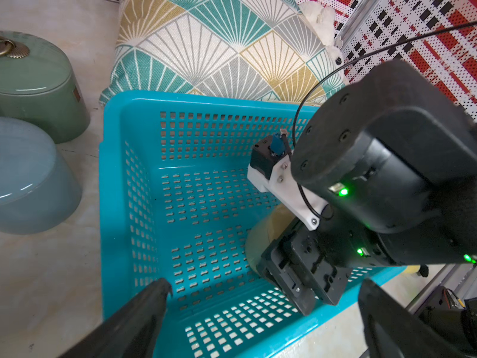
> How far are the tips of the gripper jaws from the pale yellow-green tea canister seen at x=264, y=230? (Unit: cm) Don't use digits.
fifteen centimetres
